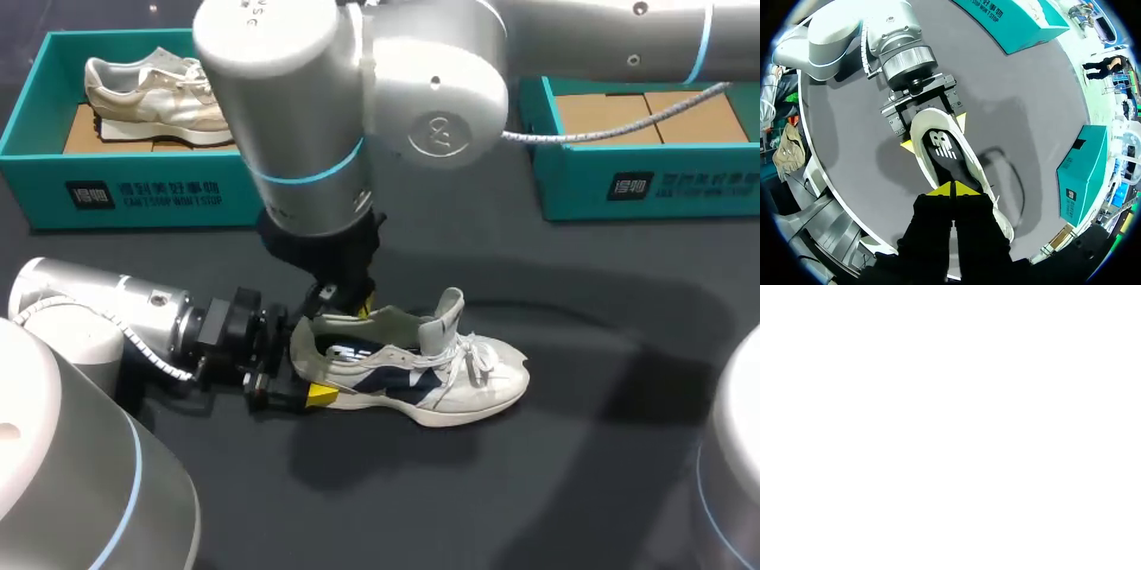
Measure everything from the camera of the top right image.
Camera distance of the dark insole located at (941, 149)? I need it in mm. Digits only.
216
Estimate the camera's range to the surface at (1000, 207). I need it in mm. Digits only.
292
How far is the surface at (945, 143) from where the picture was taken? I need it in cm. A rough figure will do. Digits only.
21
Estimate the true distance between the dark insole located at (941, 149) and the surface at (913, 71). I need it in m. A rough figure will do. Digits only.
0.14
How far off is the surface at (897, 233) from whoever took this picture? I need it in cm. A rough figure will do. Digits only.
26
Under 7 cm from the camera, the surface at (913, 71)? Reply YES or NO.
NO
